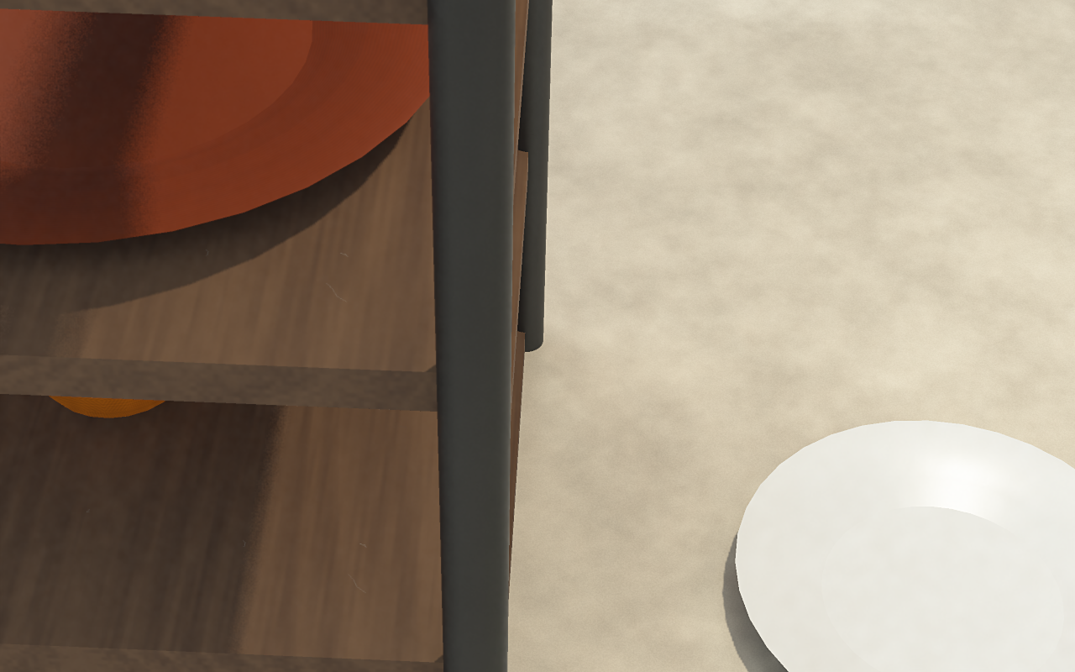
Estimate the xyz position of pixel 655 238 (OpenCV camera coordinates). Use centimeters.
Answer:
(7.6, -6.2, 126.9)

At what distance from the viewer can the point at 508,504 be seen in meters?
0.604

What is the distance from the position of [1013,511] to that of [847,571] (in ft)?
0.343

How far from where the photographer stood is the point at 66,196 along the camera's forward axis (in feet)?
1.993

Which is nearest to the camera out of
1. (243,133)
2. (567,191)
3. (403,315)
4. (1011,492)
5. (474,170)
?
(474,170)

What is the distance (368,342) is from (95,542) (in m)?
0.176

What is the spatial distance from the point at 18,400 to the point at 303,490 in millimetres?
120

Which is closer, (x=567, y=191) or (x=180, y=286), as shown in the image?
(x=180, y=286)

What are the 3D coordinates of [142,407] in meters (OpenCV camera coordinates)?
(-0.145, 0.026, 0.724)

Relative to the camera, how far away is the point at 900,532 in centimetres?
108.5

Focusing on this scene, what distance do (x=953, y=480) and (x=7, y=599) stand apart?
59.5 cm

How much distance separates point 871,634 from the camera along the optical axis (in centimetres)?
103.3

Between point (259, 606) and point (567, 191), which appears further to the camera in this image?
point (567, 191)

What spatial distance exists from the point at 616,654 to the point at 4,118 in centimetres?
49.6

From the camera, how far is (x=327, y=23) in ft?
2.253

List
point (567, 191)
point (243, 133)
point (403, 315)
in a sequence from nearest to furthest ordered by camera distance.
point (403, 315)
point (243, 133)
point (567, 191)

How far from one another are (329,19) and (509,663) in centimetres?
58.8

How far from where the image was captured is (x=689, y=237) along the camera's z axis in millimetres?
1271

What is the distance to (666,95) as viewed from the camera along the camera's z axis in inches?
54.42

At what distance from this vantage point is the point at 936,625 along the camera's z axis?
3.405 feet

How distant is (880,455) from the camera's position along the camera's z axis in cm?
111.0

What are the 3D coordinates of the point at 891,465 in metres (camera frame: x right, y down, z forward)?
(0.199, 0.073, 1.108)
